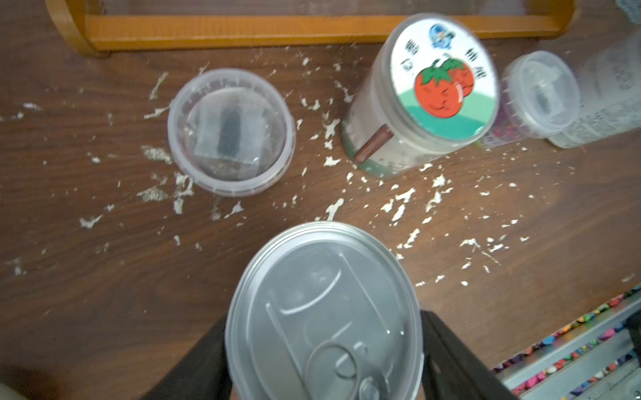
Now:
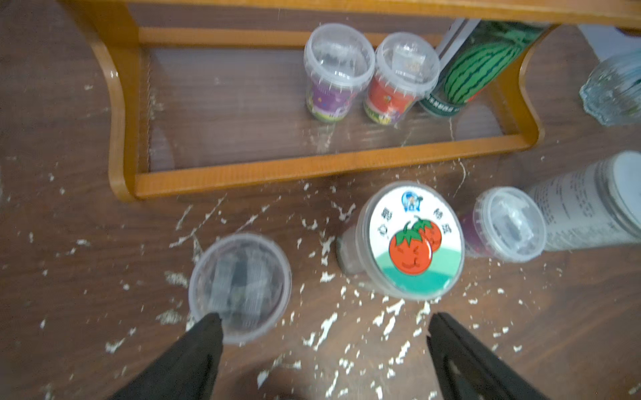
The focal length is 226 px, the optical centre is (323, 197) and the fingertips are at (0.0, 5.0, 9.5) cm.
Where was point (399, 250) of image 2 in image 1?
[425, 89]
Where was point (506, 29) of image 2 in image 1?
out of view
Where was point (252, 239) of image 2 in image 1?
[244, 80]
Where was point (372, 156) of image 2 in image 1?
[384, 22]
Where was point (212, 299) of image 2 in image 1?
[199, 144]
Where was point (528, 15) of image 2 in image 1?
out of view
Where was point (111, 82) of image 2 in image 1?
out of view
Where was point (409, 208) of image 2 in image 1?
[438, 44]
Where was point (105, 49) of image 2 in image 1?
out of view
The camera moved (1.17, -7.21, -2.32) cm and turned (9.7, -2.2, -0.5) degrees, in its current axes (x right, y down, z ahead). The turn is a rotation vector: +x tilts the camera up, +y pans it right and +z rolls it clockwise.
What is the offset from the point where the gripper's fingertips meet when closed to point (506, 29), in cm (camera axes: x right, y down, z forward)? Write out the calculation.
In image 1: out of view, so can't triangulate
Depth ≈ 19.7 cm
Right of the camera ≈ 16.1 cm
Down from the camera ≈ -13.8 cm
Offset = (right, down, depth) - fingertips = (16.1, -13.8, 19.7) - (0.0, 5.0, 9.5) = (16.1, -18.8, 10.2) cm
Is that point where the fingertips would close? no
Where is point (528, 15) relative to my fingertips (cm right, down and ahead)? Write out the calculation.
In image 1: out of view, so can't triangulate
Depth ≈ 16.1 cm
Right of the camera ≈ 14.7 cm
Down from the camera ≈ -12.2 cm
Offset = (right, down, depth) - fingertips = (14.7, -12.2, 16.1) - (0.0, 5.0, 9.5) = (14.7, -17.2, 6.6) cm
Is that point where the fingertips would close? no
